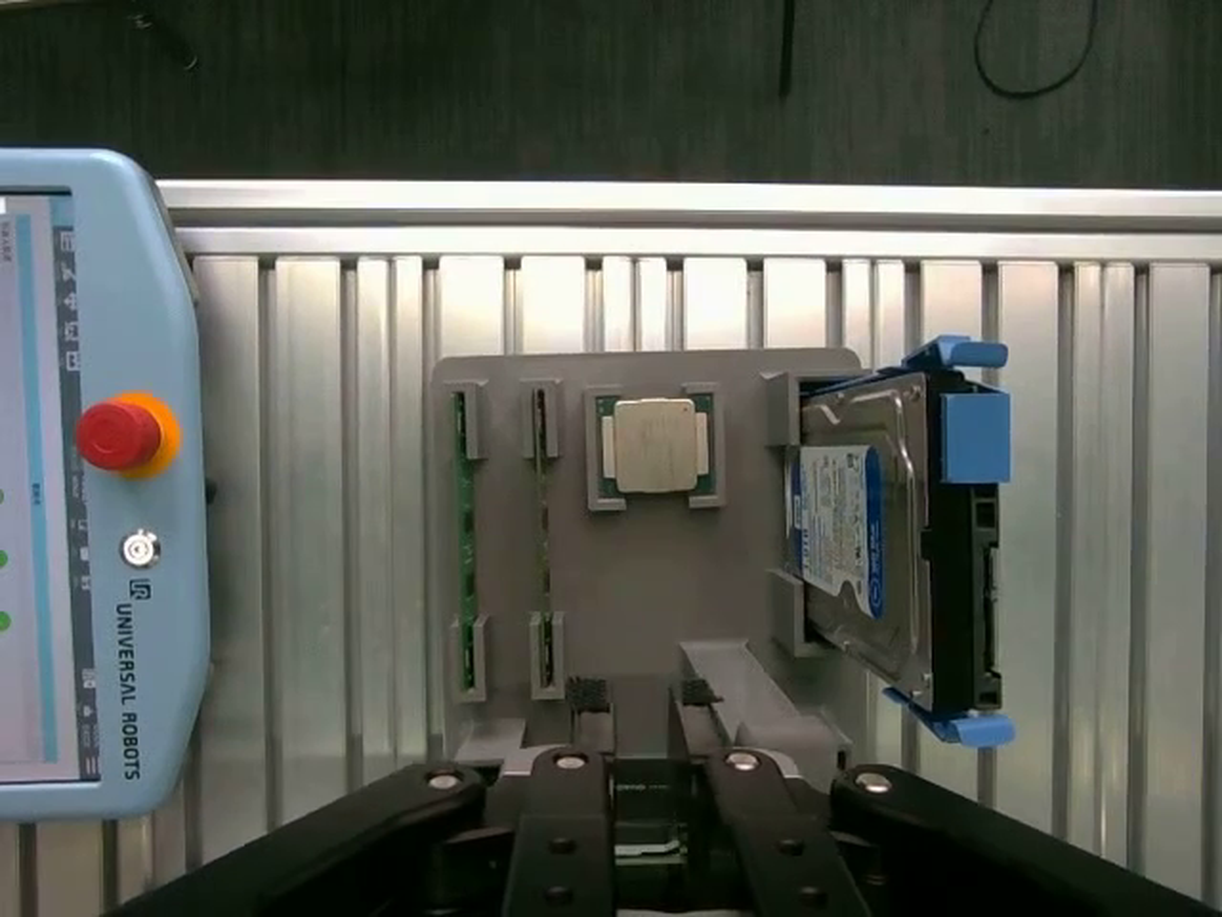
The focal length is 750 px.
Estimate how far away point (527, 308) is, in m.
0.368
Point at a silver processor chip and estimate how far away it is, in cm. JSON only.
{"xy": [655, 447], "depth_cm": 35.1}
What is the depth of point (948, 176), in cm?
126.4
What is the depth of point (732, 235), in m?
0.373
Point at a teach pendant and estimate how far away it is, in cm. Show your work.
Pixel: (96, 480)
Opposite edges: (105, 151), (105, 818)
Size in the image = 818 - 151 = 667 px
True size ≈ 29.3 cm
Depth = focal length * true size / size in the image = 750 * 29.3 / 667 = 32.9 cm
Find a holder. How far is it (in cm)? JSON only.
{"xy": [648, 593], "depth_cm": 36.6}
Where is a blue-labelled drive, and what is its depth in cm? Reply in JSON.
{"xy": [871, 547], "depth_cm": 25.8}
